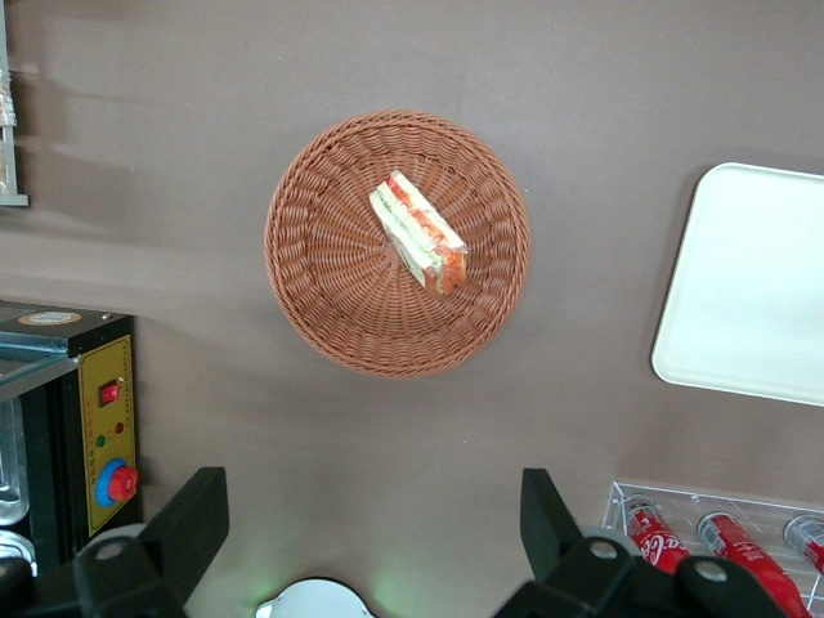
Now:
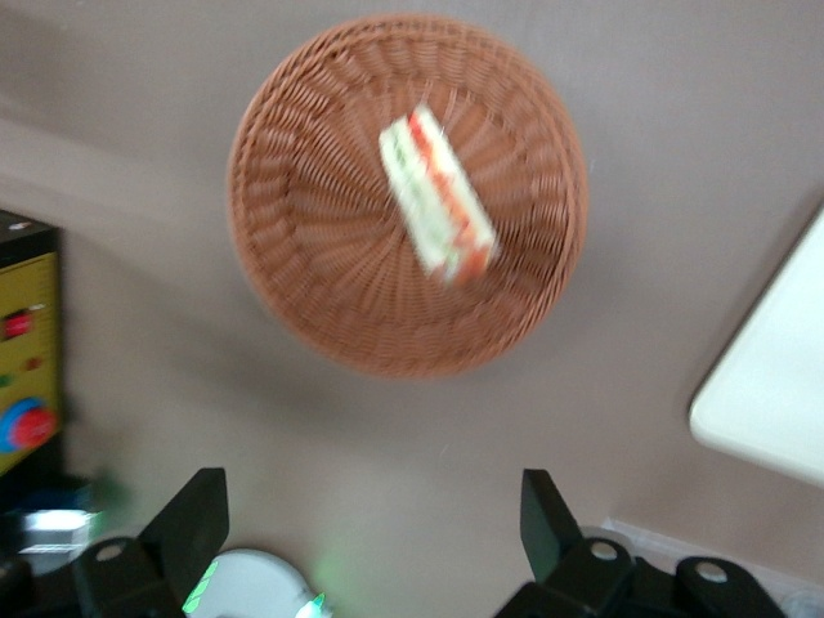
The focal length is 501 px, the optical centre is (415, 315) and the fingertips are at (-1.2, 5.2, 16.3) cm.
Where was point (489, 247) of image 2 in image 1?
[463, 252]
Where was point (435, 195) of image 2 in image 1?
[417, 222]
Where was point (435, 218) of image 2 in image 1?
[420, 237]
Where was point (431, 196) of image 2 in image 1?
[414, 224]
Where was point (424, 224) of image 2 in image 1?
[413, 243]
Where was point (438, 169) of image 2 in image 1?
[415, 207]
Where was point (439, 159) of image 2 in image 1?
[415, 201]
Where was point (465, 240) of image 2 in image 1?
[443, 246]
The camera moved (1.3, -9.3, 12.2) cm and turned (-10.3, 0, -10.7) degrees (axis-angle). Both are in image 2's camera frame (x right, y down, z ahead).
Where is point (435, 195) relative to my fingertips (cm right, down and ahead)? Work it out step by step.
Same point in image 1: (417, 222)
Lens distortion: small
Corrected for the turn = (417, 222) rotated by (10.3, 0, 10.7) degrees = (444, 127)
Shift in y = 127 - 195 = -68 px
Pixels from centre = 127 - 315 = -188 px
Depth = (focal length * move down - pixels from centre * move ahead) / shift = (501 * (-9.3) - (-188) * 12.2) / (-68) = (-4659.3 - (-2293.6)) / (-68) = -2365.7 / (-68) = 34.8 cm
Right of the camera = (x - centre x) * depth / focal length = (435 - 415) * 34.8 / 501 = 1.4 cm
Down from the camera = (y - centre y) * depth / focal length = (195 - 315) * 34.8 / 501 = -8.3 cm
From the fingertips = (right, down, depth) - fingertips = (1.4, -8.3, 34.8) - (-1.2, 5.2, 16.3) = (2.6, -13.5, 18.5) cm
Between the fingers? no
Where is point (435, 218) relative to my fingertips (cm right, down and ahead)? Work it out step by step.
Same point in image 1: (420, 237)
Lens distortion: small
Corrected for the turn = (420, 237) rotated by (10.3, 0, 10.7) degrees = (444, 144)
Shift in y = 144 - 218 = -74 px
Pixels from centre = 144 - 315 = -171 px
Depth = (focal length * move down - pixels from centre * move ahead) / shift = (501 * (-9.3) - (-171) * 12.2) / (-74) = (-4659.3 - (-2086.2)) / (-74) = -2573.1 / (-74) = 34.8 cm
Right of the camera = (x - centre x) * depth / focal length = (435 - 415) * 34.8 / 501 = 1.4 cm
Down from the camera = (y - centre y) * depth / focal length = (218 - 315) * 34.8 / 501 = -6.7 cm
From the fingertips = (right, down, depth) - fingertips = (1.4, -6.7, 34.8) - (-1.2, 5.2, 16.3) = (2.6, -11.9, 18.5) cm
Between the fingers? no
